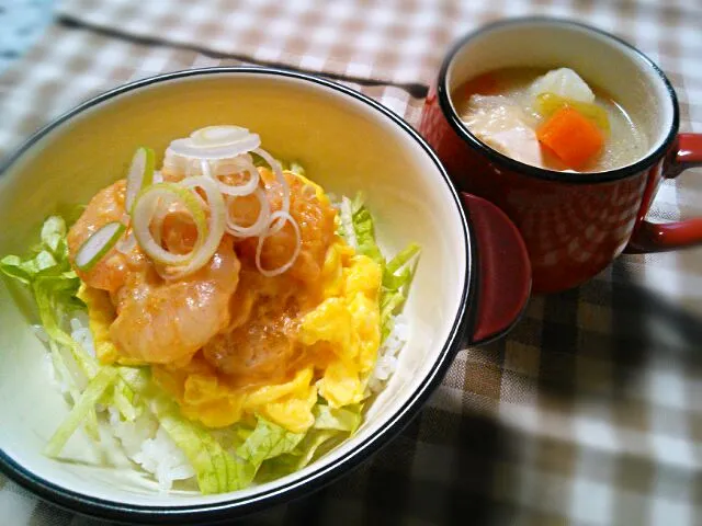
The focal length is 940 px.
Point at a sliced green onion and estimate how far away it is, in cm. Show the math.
Location: (211, 225)
Edge pixels: (196, 270), (213, 181)
Size in the image = √((213 - 196)² + (270 - 181)²) = 91 px
Real size ≈ 2.9 cm
Depth = focal length · real size / size in the image = 940 · 2.9 / 91 = 30.0 cm
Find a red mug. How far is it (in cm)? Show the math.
Location: (557, 197)
Edge pixels: (474, 33), (645, 250)
Size in the image = √((645 - 474)² + (250 - 33)²) = 276 px
Real size ≈ 10.2 cm
Depth = focal length · real size / size in the image = 940 · 10.2 / 276 = 34.7 cm
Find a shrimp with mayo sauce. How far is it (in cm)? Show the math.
Location: (154, 296)
Edge pixels: (81, 217), (208, 340)
Size in the image = √((208 - 81)² + (340 - 217)²) = 177 px
Real size ≈ 5.7 cm
Depth = focal length · real size / size in the image = 940 · 5.7 / 177 = 30.3 cm
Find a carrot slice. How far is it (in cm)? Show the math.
Location: (570, 137)
Edge pixels: (544, 123), (599, 151)
Size in the image = √((599 - 544)² + (151 - 123)²) = 62 px
Real size ≈ 2.4 cm
Depth = focal length · real size / size in the image = 940 · 2.4 / 62 = 36.4 cm
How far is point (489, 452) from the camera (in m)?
0.34
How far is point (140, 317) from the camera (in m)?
0.31
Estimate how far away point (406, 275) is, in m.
0.36
